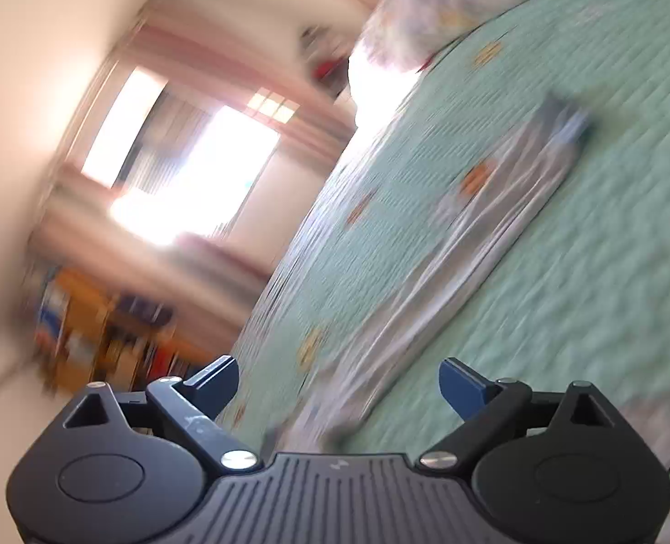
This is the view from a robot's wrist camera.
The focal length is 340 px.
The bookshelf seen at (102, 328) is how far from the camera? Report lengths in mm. 2013 millimeters.
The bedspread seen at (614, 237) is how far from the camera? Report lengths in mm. 134 millimeters.
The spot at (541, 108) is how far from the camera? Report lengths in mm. 244 millimeters.
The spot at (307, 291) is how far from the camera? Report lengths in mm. 747 millimeters.
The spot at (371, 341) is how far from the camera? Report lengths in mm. 344 millimeters.
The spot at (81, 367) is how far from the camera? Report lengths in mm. 2019 millimeters.
